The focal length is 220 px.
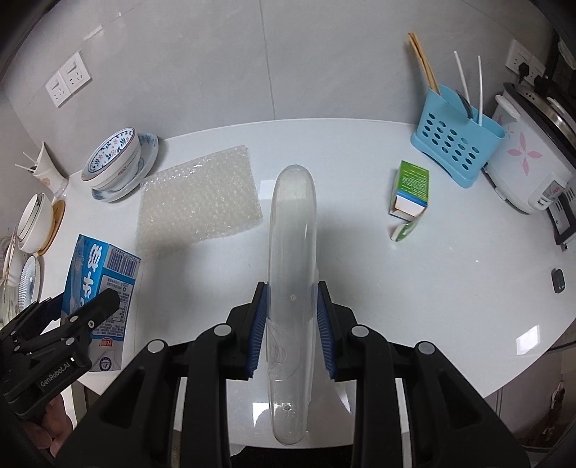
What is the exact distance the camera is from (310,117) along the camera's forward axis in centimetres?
41.6

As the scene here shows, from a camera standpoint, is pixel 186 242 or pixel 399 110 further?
pixel 399 110

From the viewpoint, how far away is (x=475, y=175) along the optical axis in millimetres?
297

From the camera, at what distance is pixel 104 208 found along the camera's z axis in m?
0.348

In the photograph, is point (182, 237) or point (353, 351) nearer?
point (353, 351)

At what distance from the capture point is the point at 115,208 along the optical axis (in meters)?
0.343

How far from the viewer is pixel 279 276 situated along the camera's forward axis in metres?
0.127

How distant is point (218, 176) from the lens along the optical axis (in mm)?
346

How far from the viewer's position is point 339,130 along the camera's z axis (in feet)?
1.303

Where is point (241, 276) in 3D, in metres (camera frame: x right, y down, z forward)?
(-0.065, 0.052, 0.271)

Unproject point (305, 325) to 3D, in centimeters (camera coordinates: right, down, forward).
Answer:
(0.7, 5.4, 12.5)

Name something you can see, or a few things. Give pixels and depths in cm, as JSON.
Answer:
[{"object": "small green carton", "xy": [412, 191], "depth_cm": 25.9}]

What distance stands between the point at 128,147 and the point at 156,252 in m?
0.212

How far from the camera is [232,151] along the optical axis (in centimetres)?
37.4

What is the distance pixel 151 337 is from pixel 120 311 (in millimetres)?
140

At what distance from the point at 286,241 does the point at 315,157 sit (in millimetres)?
273

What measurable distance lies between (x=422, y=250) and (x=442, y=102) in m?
0.249

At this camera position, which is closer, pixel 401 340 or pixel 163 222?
pixel 401 340
